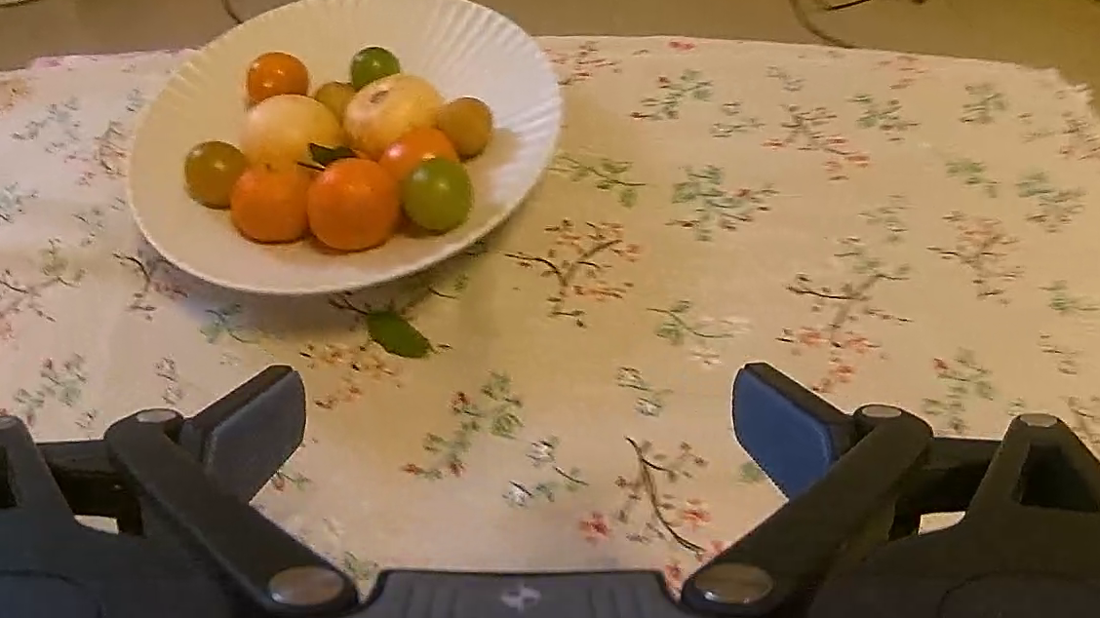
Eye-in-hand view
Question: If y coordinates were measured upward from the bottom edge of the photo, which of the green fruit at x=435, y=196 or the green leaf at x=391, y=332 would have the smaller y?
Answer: The green leaf.

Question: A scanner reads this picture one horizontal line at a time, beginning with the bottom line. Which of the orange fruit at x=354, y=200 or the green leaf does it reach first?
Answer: The green leaf.

